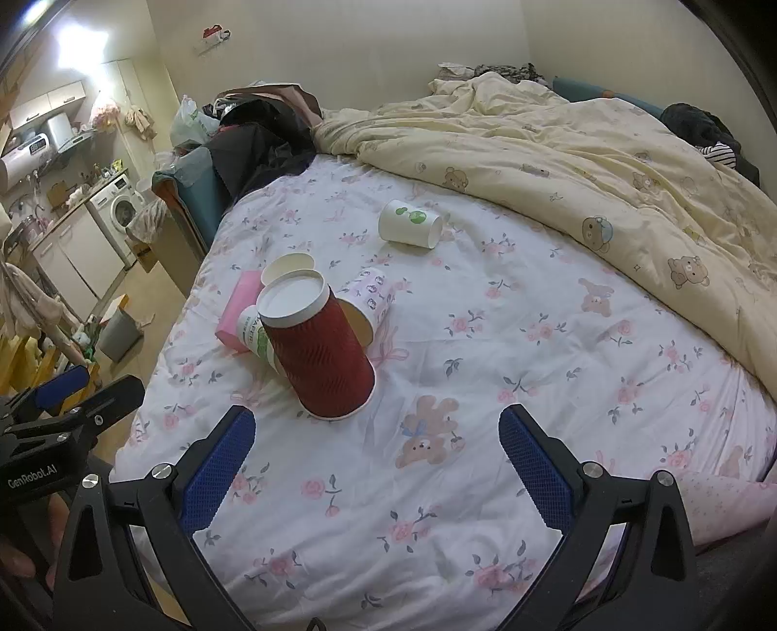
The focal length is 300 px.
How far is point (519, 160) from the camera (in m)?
0.449
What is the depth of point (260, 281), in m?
0.367
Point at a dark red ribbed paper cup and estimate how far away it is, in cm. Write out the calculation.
Location: (330, 373)
Edge pixels: (280, 363), (350, 326)
Size in the image = √((350 - 280)² + (363 - 326)²) = 79 px
Actual size ≈ 6.7 cm
Distance from the camera = focal length × actual size / size in the image = 300 × 6.7 / 79 = 25.4 cm
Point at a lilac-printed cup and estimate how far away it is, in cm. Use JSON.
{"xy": [365, 299], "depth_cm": 30.9}
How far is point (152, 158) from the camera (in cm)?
209.2
